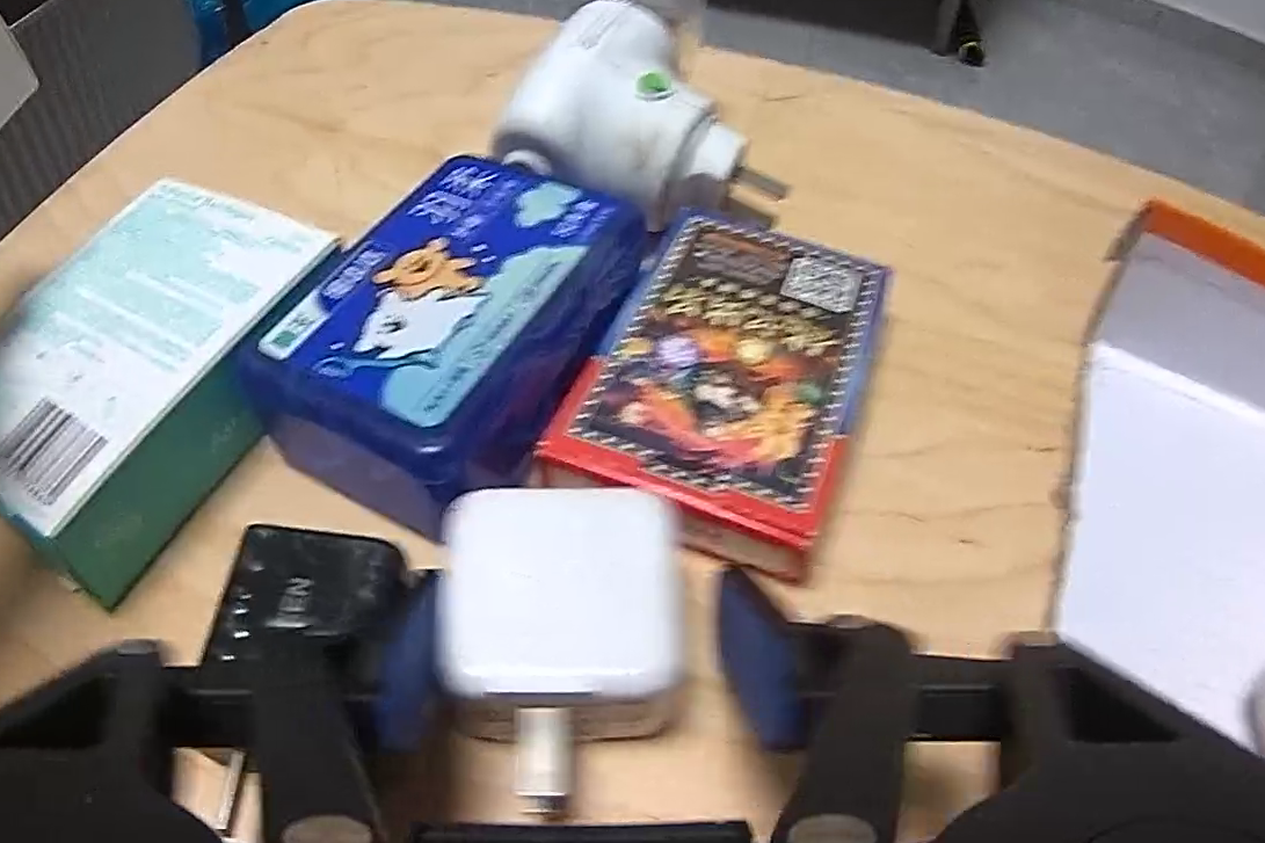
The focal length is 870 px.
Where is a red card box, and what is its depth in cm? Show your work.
Position in the image: (726, 380)
Edges: (619, 319), (851, 430)
Apparent span = sqrt((851 - 619)^2 + (430 - 319)^2) = 257 px
True span: about 5.5 cm
Depth = focal length * true span / apparent span = 870 * 5.5 / 257 = 18.6 cm
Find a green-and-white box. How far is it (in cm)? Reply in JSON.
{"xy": [123, 369], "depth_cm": 16.4}
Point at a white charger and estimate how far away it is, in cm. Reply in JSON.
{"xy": [564, 607], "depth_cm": 11.9}
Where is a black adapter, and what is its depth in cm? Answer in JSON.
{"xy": [303, 595], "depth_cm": 14.3}
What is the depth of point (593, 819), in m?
0.138
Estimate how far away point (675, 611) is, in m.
0.119
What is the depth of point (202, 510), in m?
0.178
